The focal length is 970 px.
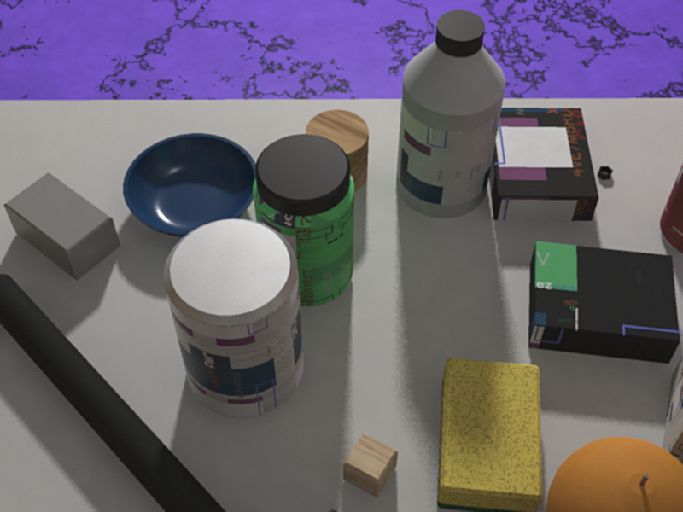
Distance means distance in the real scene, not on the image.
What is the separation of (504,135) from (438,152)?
88 millimetres

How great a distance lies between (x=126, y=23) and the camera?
6.329 feet

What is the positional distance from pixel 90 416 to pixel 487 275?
0.912ft

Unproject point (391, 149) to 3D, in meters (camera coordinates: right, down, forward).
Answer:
(0.038, -0.081, 0.737)

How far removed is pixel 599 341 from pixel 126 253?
1.067 feet

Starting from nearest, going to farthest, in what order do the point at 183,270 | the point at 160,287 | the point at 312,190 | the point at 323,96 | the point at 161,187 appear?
the point at 183,270, the point at 312,190, the point at 160,287, the point at 161,187, the point at 323,96

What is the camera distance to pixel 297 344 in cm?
57.3

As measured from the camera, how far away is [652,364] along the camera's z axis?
0.620m

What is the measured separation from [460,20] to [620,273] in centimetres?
19.4

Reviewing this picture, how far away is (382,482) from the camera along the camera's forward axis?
55.8 centimetres

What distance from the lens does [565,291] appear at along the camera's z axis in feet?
2.041

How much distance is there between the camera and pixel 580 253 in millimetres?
641

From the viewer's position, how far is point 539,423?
1.854 feet

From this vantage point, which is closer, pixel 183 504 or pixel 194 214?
pixel 183 504

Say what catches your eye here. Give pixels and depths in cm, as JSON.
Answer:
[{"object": "sponge", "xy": [490, 437], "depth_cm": 55.9}, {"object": "bowl", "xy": [189, 183], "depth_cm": 71.1}, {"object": "block", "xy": [370, 465], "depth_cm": 55.2}]

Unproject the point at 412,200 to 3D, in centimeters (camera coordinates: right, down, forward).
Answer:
(5.1, -4.0, 69.3)

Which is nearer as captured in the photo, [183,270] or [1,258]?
[183,270]

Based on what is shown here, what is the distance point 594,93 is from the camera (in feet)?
5.923
